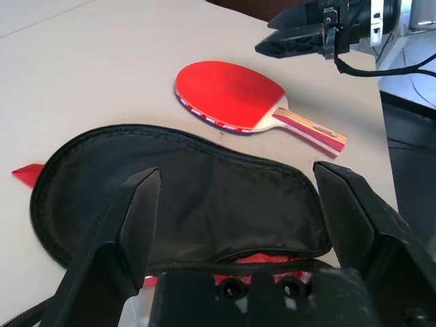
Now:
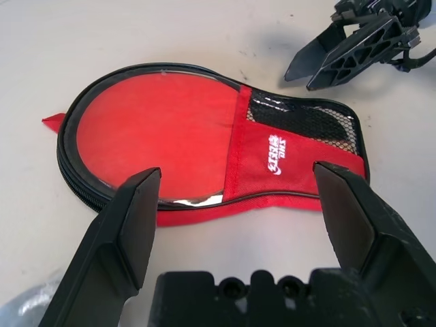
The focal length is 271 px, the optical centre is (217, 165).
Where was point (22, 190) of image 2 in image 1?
out of view
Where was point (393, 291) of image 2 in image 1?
on the gripper
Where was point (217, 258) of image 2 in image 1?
hidden
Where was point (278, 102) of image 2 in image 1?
[247, 164]
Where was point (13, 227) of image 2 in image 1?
out of view
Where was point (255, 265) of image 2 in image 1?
hidden
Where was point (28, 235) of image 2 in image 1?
out of view
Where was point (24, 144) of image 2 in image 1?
out of view
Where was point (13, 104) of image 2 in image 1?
out of view
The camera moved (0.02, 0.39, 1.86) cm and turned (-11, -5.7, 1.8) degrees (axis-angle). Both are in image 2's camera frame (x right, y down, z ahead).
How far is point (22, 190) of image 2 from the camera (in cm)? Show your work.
In image 1: out of view, so can't triangulate
Depth by eye ≈ 21.0 cm
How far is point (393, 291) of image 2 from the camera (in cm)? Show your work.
In image 1: it moves with the camera, so can't triangulate
Depth by eye ≈ 7.3 cm
